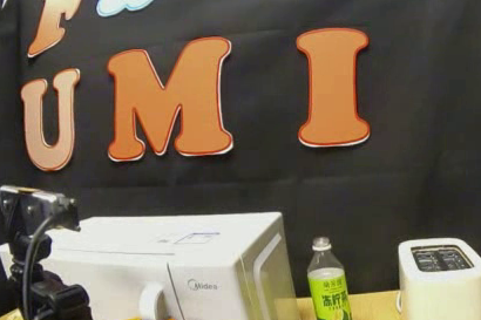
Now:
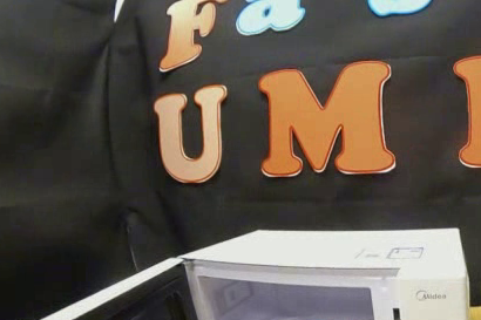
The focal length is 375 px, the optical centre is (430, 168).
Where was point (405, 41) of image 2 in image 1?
[250, 16]
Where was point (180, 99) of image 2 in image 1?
[41, 84]
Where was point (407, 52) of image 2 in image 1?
[251, 27]
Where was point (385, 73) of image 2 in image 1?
[225, 49]
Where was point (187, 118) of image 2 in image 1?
[46, 104]
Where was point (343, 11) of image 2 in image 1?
out of view
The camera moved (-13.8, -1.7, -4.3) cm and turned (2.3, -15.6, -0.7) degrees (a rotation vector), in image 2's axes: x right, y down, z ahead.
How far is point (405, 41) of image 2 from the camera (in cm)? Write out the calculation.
In image 1: (250, 16)
Lens distortion: too large to triangulate
Estimated depth ≈ 88.3 cm
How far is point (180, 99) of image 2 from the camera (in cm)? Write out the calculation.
In image 1: (41, 84)
Lens distortion: too large to triangulate
Estimated depth ≈ 90.0 cm
